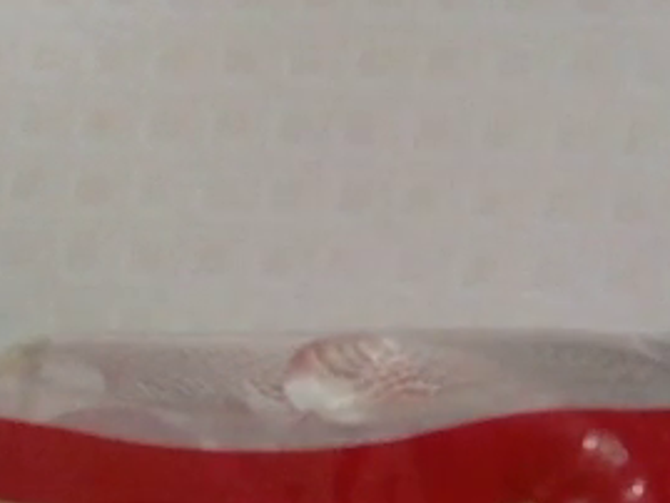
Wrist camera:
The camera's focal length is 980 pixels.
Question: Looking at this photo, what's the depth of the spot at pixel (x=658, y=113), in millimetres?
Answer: Maybe 694 millimetres.

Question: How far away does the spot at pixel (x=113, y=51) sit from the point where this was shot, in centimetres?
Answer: The depth is 75.9 centimetres.

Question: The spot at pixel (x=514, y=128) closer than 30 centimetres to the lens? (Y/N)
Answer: N.

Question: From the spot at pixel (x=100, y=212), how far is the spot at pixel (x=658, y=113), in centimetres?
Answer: That's roughly 41.5 centimetres.

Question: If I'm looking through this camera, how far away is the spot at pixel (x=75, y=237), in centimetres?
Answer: Roughly 74.8 centimetres from the viewpoint.

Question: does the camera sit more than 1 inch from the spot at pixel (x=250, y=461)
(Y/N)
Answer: Y.

